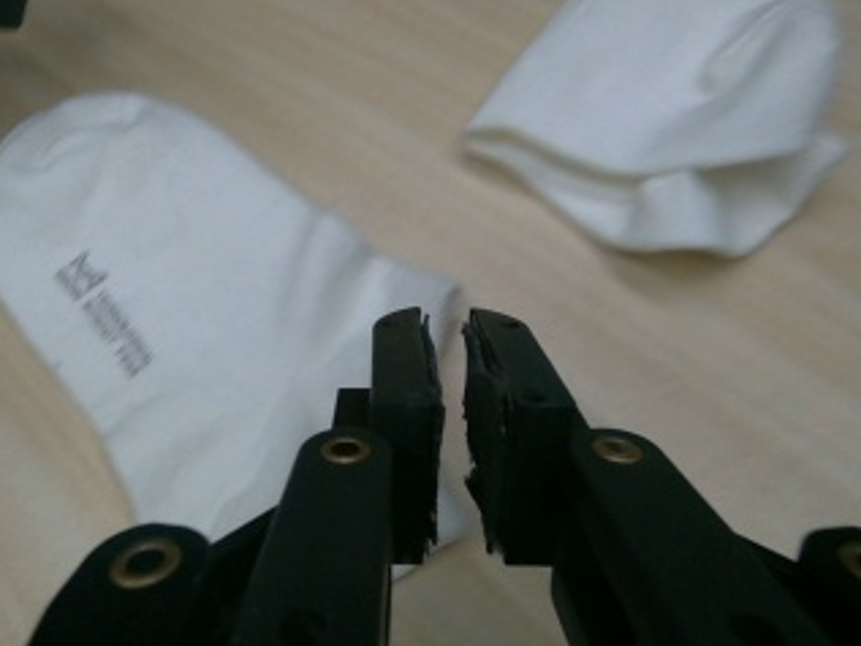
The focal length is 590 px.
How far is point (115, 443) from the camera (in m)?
0.135
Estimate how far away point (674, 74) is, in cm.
16.2
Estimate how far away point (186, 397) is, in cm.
14.0
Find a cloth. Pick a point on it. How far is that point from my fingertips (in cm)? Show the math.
Where the fingertips would meet: pixel (439, 354), depth ≈ 11.2 cm
Cloth: pixel (647, 115), depth ≈ 15.6 cm
Forward = object depth − fingertip depth = 15.6 − 11.2 = 4.4 cm
Right of the fingertips ≈ 5.9 cm
Down from the fingertips ≈ -6.1 cm
Straight-line distance = √(forward² + right² + down²) = √(4.4² + 5.9² + (-6.1)²) = 9.6 cm
